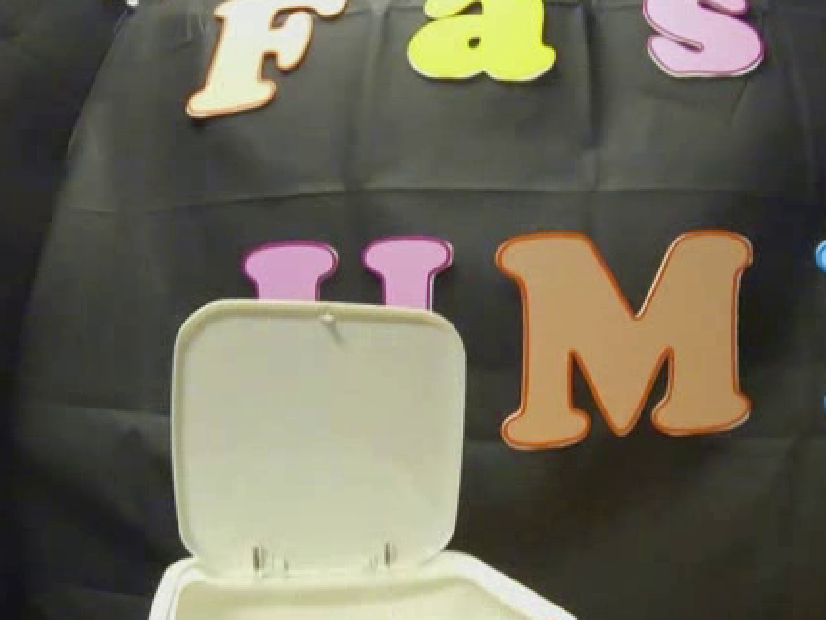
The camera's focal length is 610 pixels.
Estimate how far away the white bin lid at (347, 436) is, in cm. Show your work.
True span ≈ 19.3 cm
Edge pixels: (172, 436), (462, 436)
Apparent span = 462 - 172 = 290 px
Depth = focal length · true span / apparent span = 610 · 19.3 / 290 = 40.6 cm
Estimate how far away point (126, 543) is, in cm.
82.8
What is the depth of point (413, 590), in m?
0.403
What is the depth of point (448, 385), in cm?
40.7
